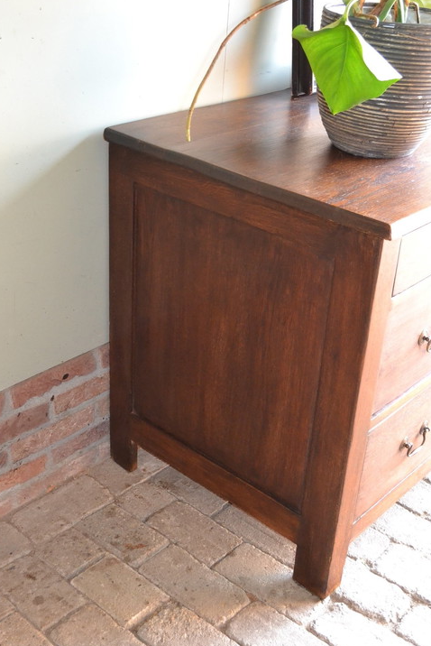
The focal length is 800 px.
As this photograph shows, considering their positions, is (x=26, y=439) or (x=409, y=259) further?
(x=26, y=439)

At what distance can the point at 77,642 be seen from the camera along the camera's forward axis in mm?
1614

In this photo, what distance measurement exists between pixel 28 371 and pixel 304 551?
2.42ft

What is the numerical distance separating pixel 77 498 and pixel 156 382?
354 millimetres

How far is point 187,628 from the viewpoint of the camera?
1.66 m

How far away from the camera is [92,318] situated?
1928 mm

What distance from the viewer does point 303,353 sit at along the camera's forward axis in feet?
5.20

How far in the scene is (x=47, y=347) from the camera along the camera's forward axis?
186 cm

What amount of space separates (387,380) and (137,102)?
0.81m

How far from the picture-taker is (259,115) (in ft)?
6.16

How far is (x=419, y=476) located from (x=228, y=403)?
0.55 m

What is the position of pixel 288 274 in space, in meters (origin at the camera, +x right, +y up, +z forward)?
(0.14, 0.09, 1.55)

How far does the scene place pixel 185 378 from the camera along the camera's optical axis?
1.86 meters

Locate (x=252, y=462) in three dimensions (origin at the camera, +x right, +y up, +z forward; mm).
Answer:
(83, -311, 1793)

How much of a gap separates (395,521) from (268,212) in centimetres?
92

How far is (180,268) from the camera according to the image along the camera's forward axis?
1746mm

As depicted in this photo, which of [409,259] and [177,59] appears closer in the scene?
[409,259]

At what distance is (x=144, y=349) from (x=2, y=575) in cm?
59

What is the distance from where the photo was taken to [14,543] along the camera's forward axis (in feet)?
6.04

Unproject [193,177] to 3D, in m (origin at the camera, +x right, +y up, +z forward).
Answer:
(-0.04, 0.29, 1.62)

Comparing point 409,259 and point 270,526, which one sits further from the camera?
point 270,526
